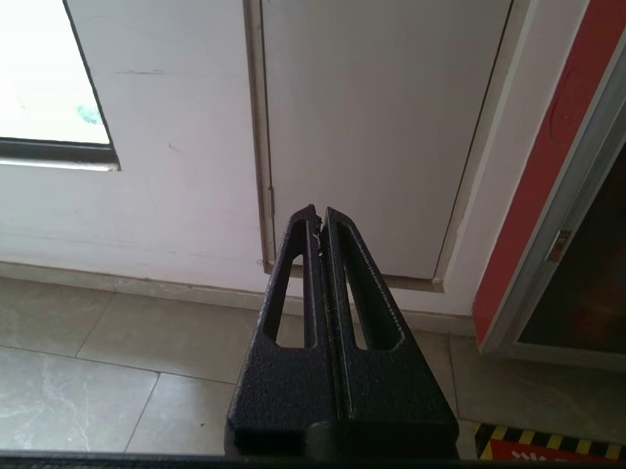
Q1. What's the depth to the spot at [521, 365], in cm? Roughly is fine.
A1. 133 centimetres

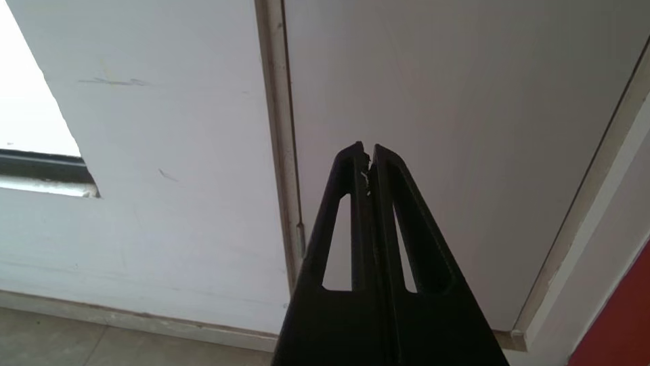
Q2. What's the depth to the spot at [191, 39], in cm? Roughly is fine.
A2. 67 centimetres

